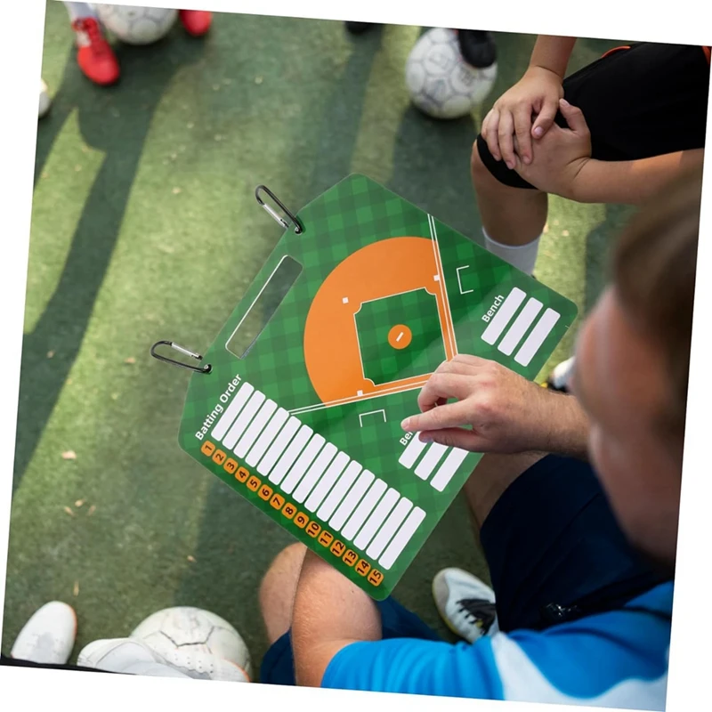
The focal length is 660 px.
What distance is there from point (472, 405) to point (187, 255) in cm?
84

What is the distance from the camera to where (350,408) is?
2.77ft

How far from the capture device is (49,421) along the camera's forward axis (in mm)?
1358

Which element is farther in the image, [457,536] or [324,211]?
[457,536]

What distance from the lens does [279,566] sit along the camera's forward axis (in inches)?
46.3

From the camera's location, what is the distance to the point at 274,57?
1.48 m

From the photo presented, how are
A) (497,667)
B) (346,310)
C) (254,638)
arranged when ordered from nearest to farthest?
(497,667)
(346,310)
(254,638)

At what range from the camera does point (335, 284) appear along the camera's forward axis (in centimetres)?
87

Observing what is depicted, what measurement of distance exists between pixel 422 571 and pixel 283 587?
301 millimetres

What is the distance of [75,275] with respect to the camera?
1410 mm

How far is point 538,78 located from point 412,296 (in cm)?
38

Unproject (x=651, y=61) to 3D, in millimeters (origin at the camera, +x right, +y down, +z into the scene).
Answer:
(405, -404, 910)

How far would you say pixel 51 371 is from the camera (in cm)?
138

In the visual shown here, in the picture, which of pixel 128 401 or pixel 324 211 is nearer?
pixel 324 211

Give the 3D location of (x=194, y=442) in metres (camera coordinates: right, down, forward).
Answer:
(-0.21, 0.11, 0.84)

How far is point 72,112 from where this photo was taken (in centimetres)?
147

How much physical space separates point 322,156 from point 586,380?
1.00 metres

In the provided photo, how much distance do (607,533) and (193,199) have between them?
1.05 m

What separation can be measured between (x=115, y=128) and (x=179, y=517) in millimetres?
853

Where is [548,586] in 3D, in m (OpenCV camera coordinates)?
(0.25, 0.30, 0.87)

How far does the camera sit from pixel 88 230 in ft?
4.67

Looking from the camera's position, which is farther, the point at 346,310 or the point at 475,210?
the point at 475,210

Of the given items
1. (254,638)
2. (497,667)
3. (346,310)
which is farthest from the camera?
(254,638)
